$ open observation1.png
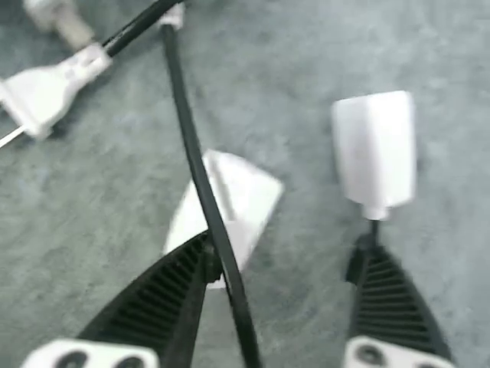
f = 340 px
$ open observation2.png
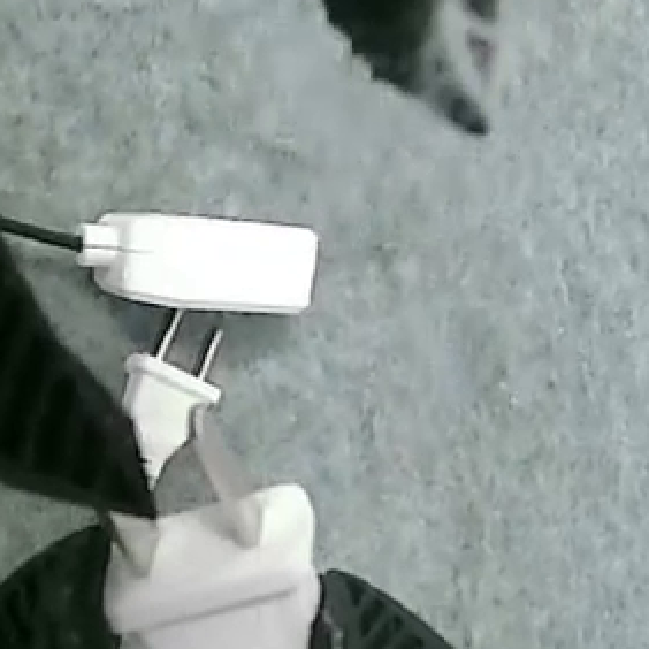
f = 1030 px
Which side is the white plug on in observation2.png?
left
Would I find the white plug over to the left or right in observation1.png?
right
